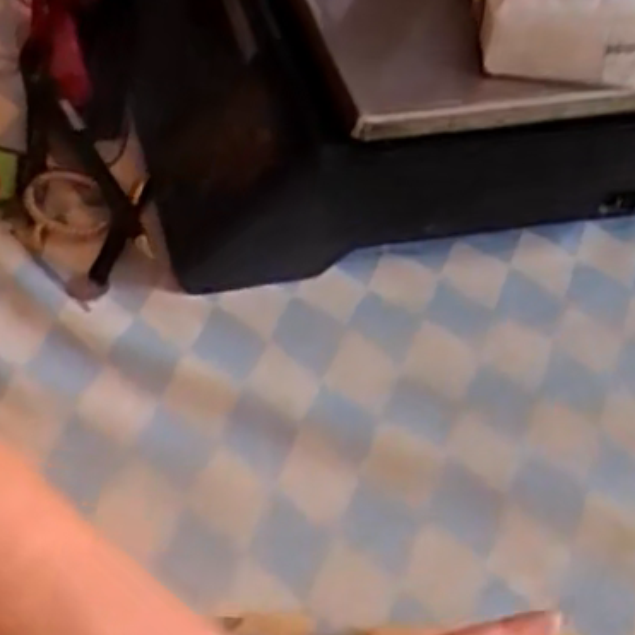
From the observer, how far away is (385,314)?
54.8 cm

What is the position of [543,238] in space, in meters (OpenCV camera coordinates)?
(0.123, -0.043, 0.587)

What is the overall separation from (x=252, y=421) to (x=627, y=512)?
0.565 ft

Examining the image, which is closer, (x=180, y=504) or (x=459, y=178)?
(x=180, y=504)

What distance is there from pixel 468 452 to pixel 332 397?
67 millimetres

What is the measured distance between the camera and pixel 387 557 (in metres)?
0.46

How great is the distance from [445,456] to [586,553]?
73mm

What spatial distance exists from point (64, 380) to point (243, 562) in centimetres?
12.4

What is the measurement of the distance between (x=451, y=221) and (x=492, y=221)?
0.02m

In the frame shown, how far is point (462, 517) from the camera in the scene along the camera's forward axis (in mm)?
476

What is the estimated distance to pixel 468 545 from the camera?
0.47 metres

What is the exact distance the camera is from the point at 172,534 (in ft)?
1.51

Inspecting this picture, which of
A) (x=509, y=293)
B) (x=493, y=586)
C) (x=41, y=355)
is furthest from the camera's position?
(x=509, y=293)

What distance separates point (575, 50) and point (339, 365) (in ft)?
0.60

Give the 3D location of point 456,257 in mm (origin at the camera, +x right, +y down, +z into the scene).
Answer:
(74, -32, 577)

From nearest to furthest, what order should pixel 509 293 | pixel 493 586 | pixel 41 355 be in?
pixel 493 586, pixel 41 355, pixel 509 293

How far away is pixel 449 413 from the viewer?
1.660 ft

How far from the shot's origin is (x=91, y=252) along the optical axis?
0.55 m

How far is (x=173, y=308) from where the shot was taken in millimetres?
538

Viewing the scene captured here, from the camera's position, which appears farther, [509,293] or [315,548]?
[509,293]

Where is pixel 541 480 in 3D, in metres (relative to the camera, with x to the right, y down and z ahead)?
(0.101, 0.073, 0.488)

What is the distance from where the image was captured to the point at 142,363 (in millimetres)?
511

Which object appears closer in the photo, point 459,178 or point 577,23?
point 577,23
